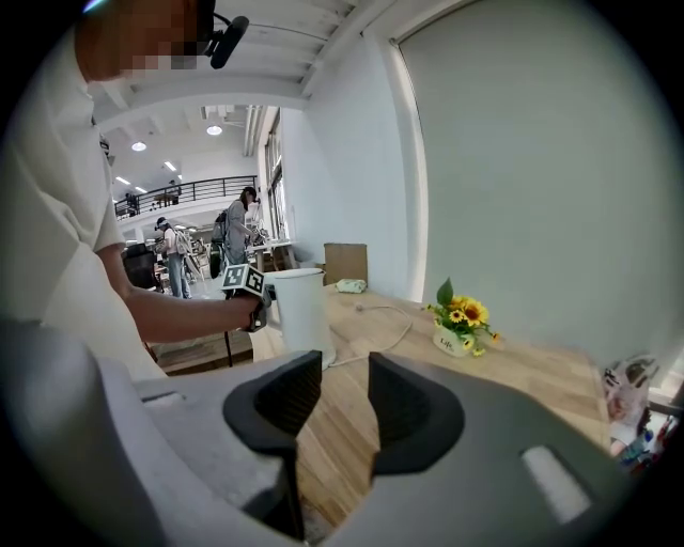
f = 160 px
Question: How far into the scene is pixel (294,182), counting from the camera? Measure in centimetres.
Answer: 208.1

Question: camera to pixel (341,301) distance pls
Measure in centimetres.
Answer: 85.4

Question: Estimate how far pixel (350,175) lies from pixel (483,330) in the physical scene. Measure in centimetres.
Answer: 118.3

Question: Answer this for the image: pixel (350,175) closer to the camera than pixel (326,357)? Yes or no?
Answer: no

Question: Of pixel (483,330) and pixel (410,282), which one is farther from the camera?
Answer: pixel (410,282)

